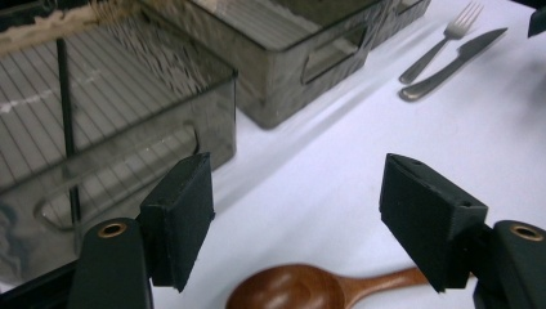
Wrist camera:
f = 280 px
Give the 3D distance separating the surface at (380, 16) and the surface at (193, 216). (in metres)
About 0.263 metres.
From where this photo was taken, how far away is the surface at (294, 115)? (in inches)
About 9.9 inches.
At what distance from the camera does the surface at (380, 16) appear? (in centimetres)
About 25.9 centimetres.
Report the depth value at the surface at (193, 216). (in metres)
About 0.081 metres.
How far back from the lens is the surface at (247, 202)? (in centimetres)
About 19.9 centimetres.
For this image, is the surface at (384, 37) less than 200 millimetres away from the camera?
No.
